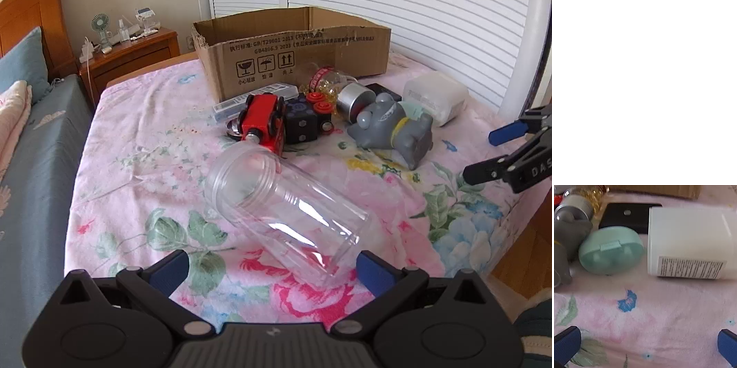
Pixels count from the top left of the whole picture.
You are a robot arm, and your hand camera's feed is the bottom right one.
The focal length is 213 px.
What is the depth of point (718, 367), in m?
0.136
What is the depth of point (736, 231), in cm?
16.4
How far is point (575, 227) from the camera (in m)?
0.173
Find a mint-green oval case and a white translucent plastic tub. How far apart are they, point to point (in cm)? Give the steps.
Mint-green oval case: at (611, 252), depth ≈ 17.7 cm
White translucent plastic tub: at (697, 244), depth ≈ 16.0 cm
Offset across the image ≈ 6.9 cm
Depth offset = 17.7 − 16.0 = 1.7 cm
Straight-line distance = √(offset across the image² + depth offset²) = √(6.9² + 1.7²) = 7.1 cm
